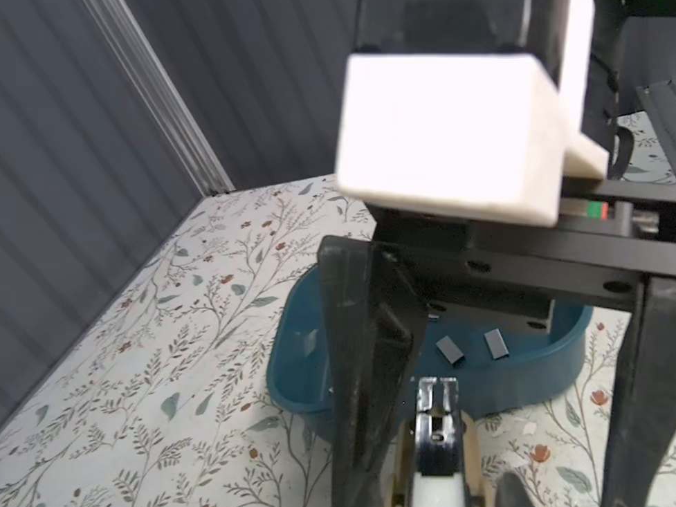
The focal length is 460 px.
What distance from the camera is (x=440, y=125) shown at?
0.206ft

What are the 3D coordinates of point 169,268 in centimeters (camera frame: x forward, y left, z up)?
(71.6, 22.3, -1.8)

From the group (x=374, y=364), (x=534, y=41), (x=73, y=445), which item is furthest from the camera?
(x=73, y=445)

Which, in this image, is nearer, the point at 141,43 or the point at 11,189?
the point at 11,189

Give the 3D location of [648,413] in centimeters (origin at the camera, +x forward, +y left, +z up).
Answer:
(10.0, -7.5, -3.6)

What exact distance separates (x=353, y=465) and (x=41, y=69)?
733 mm

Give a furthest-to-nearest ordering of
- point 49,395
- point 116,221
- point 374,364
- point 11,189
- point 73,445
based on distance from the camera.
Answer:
1. point 116,221
2. point 11,189
3. point 49,395
4. point 73,445
5. point 374,364

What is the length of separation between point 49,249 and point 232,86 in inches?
13.10

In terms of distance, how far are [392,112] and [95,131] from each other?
78.2 cm

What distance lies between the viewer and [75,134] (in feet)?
2.391

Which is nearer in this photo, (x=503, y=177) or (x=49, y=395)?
(x=503, y=177)

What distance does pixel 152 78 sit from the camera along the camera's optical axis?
819 millimetres

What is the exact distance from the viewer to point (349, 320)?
140 millimetres

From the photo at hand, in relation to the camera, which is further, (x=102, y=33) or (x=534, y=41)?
(x=102, y=33)

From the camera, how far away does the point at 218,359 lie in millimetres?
519

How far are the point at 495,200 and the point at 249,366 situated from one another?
1.497 ft

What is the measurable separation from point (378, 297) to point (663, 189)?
0.283 feet

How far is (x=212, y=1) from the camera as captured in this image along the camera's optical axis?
28.30 inches

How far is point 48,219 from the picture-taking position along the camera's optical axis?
0.688 metres

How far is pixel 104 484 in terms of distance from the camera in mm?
456

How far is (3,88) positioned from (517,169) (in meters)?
0.749

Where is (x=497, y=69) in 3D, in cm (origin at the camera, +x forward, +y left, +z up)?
(5.8, -2.1, 2.3)

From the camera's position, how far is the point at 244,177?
2.992 feet
